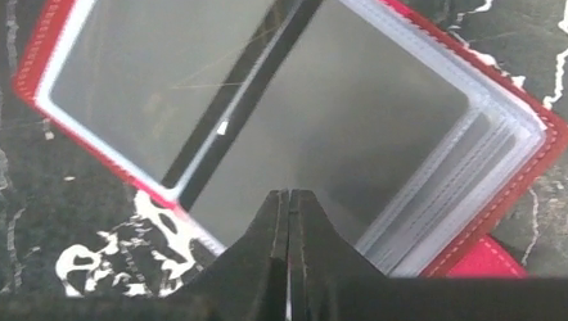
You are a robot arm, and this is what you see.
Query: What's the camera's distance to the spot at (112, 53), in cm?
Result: 18 cm
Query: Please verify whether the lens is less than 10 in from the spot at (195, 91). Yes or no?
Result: Yes
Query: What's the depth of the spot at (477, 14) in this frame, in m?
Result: 0.15 m
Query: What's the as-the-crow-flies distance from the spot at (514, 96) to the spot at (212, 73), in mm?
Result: 88 mm
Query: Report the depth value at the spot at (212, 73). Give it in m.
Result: 0.17 m
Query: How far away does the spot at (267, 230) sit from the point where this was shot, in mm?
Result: 111 mm
